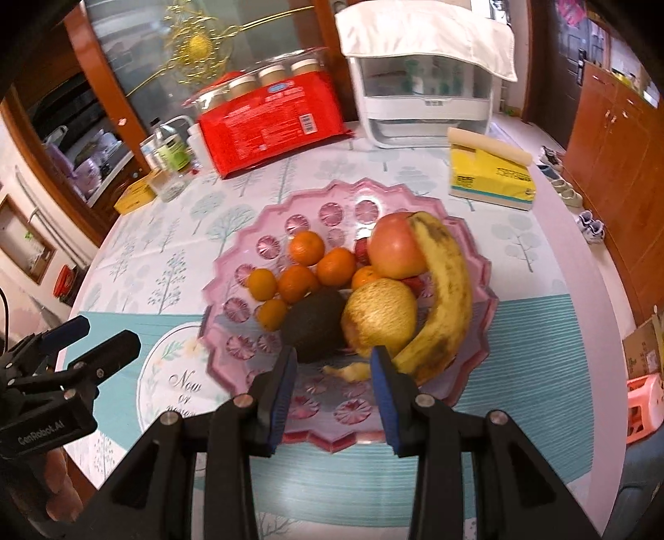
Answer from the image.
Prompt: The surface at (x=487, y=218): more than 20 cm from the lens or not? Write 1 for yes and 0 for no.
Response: 1

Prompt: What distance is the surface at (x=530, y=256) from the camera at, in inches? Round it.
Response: It's about 10 in away.

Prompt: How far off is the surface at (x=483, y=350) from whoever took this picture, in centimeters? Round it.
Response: 16 cm.

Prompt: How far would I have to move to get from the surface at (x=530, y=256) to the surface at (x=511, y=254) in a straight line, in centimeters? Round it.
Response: Estimated: 3 cm.

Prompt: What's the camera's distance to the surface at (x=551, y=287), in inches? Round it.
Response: I'd estimate 9 in.

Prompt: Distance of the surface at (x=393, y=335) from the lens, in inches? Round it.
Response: About 7 in from the camera.

